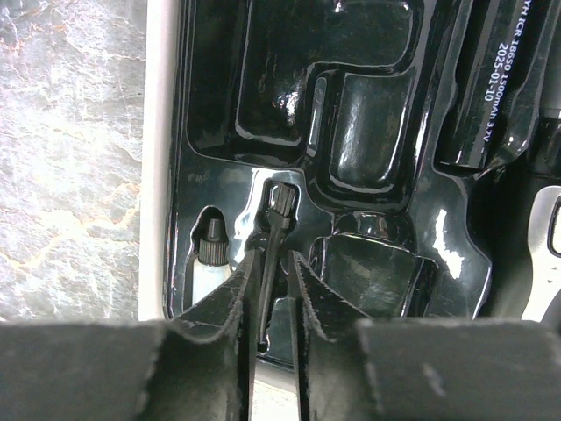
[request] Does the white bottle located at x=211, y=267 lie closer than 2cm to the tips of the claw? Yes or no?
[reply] No.
